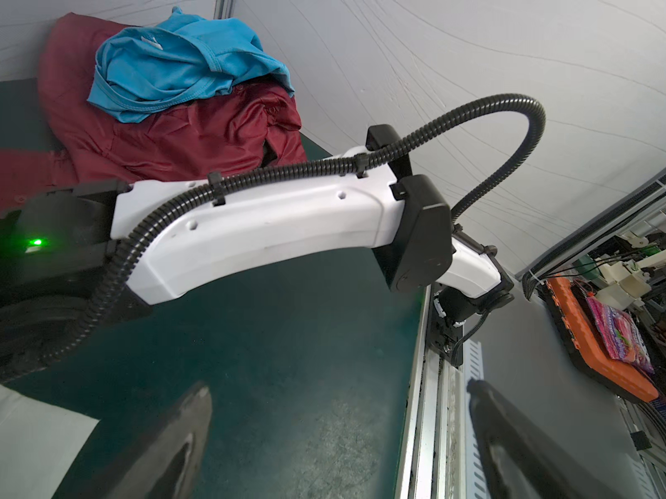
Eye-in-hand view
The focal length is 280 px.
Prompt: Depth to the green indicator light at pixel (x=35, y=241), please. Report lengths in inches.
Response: 5.7 inches

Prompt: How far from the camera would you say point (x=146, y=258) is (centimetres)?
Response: 15.1 centimetres

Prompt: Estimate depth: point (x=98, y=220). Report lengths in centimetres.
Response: 15.9 centimetres

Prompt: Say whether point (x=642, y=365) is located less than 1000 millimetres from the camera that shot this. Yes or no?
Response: yes

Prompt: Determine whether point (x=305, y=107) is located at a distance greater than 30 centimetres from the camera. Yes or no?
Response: yes

